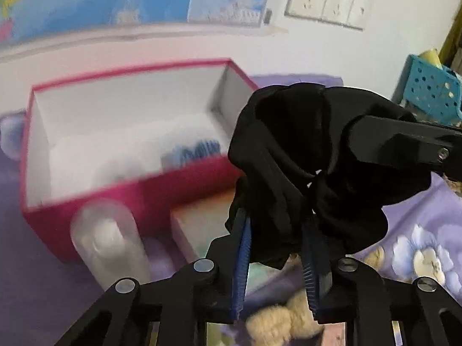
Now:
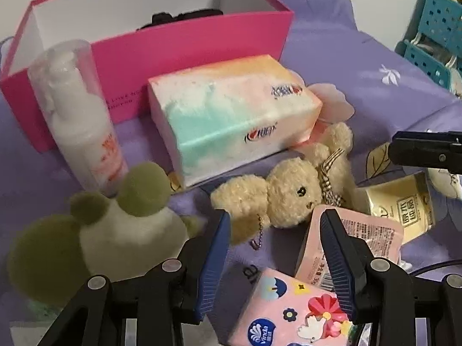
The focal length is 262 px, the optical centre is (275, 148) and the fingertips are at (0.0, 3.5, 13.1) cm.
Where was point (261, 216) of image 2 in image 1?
[285, 336]
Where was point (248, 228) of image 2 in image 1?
[276, 345]
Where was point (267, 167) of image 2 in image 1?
[285, 290]
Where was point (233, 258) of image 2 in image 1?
out of view
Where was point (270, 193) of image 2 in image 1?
[293, 320]
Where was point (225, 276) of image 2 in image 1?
out of view
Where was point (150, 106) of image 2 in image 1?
[172, 228]
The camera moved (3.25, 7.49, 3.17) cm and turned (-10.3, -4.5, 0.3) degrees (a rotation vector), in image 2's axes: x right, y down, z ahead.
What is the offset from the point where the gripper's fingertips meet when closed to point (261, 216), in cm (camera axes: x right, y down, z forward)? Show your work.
In image 1: (285, 336)
Lens distortion: too large to triangulate
Depth: about 16.2 cm
Right of the camera = (x - centre x) * depth / focal length = (261 - 275) * 16.2 / 262 = -0.9 cm
Down from the camera = (y - centre y) * depth / focal length = (216 - 148) * 16.2 / 262 = 4.2 cm
Offset = (right, down, depth) - fingertips = (-0.9, 4.2, 16.2) - (0.0, 3.5, 13.1) = (-0.9, 0.7, 3.1) cm
Between the fingers? no
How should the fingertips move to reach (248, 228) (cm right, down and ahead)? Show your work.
In image 1: (276, 345)
Lens distortion: too large to triangulate
Depth: about 15.9 cm
Right of the camera: about -1.7 cm
Down from the camera: about 5.1 cm
Offset = (right, down, depth) - fingertips = (-1.7, 5.1, 15.9) - (0.0, 3.5, 13.1) = (-1.7, 1.6, 2.8) cm
Between the fingers? no
